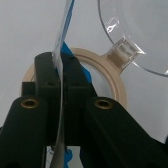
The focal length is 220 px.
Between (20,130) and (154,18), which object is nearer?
(20,130)

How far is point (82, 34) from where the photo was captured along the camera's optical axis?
0.924 feet

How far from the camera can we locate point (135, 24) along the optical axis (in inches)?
11.86

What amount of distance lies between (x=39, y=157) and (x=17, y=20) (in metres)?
0.249

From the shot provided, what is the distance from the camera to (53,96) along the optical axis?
87mm

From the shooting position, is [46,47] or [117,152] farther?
[46,47]

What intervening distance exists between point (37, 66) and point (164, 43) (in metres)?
0.236

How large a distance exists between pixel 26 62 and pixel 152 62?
155mm

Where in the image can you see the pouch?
(63, 31)

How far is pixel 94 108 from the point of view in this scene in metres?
0.078

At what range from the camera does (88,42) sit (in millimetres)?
281

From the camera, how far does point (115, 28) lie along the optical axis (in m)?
0.159

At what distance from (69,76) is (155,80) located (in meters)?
0.211

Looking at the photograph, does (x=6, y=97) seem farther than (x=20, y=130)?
Yes

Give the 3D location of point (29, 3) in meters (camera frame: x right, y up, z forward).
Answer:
(-0.073, 0.108, 0.279)

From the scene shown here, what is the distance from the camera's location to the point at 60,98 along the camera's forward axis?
8.8cm

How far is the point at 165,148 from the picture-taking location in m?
0.069

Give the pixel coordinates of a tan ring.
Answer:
(113, 80)

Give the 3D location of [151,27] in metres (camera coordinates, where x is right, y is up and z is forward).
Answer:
(0.086, 0.074, 0.304)
